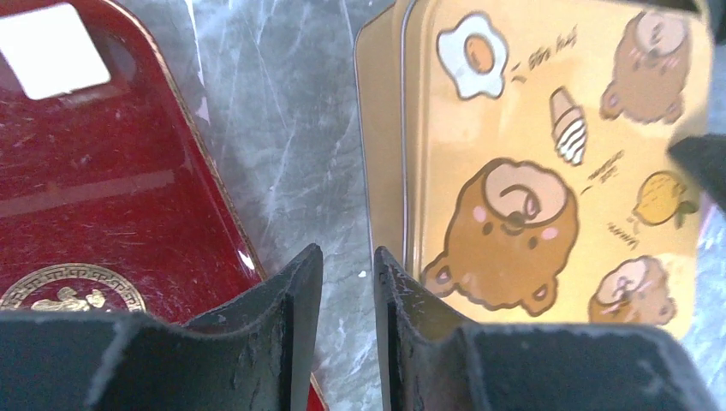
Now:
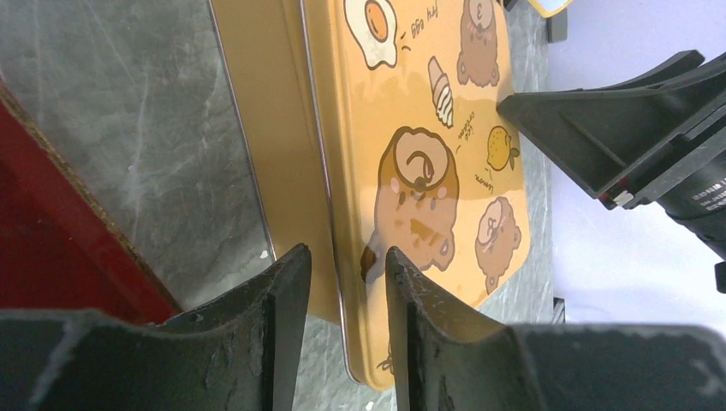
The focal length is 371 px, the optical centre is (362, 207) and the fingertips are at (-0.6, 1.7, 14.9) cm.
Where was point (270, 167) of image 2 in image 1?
[378, 199]
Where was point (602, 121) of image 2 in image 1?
out of view
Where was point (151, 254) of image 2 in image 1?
[273, 253]
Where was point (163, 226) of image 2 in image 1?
[285, 234]
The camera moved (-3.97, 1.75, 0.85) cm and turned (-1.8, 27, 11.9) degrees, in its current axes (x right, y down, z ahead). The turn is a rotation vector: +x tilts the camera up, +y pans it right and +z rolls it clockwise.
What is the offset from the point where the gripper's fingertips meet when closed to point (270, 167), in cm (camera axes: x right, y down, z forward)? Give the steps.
In image 1: (378, 199)
Lens distortion: small
Corrected for the turn = (378, 199) rotated by (1.8, -27, -11.9) degrees = (190, 202)
Disparity in x = 190 - 270 = -80 px
Pixels from centre = 190 - 362 = -172 px
Depth = (focal length * move right - pixels from centre * move ahead) / disparity = (371 * (-3.97) - (-172) * 0.85) / (-80) = (-1472.87 - (-146.2)) / (-80) = -1326.67 / (-80) = 16.6 cm
Right of the camera = (x - centre x) * depth / focal length = (270 - 362) * 16.6 / 371 = -4.1 cm
Down from the camera = (y - centre y) * depth / focal length = (167 - 207) * 16.6 / 371 = -1.8 cm
Offset = (right, down, depth) - fingertips = (-4.1, -1.8, 16.6) - (-0.6, 1.7, 14.9) = (-3.5, -3.5, 1.7) cm
Between the fingers? no
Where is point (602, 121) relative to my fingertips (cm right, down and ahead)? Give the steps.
In image 1: out of view, so can't triangulate
Depth by eye ≈ 21.4 cm
Right of the camera ≈ 14.0 cm
Down from the camera ≈ -5.1 cm
Offset = (right, down, depth) - fingertips = (14.0, -5.1, 21.4) - (-0.6, 1.7, 14.9) = (14.6, -6.8, 6.5) cm
Between the fingers? no
